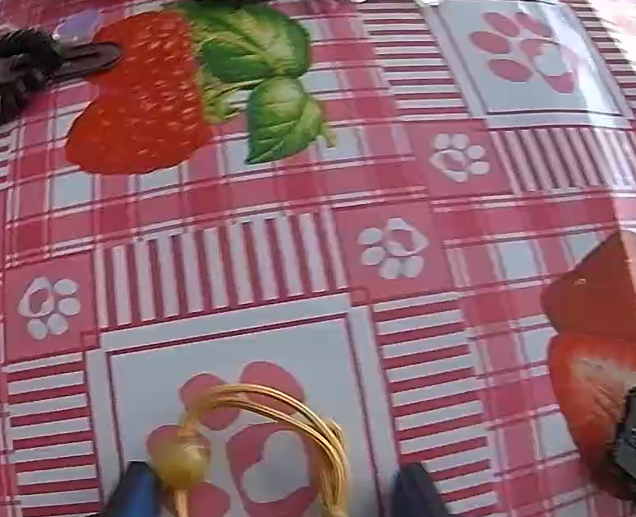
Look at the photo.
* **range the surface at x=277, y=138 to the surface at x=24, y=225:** 8 cm
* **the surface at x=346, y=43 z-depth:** 17 cm
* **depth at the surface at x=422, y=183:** 15 cm
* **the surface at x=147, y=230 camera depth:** 14 cm
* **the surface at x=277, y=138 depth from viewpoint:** 15 cm
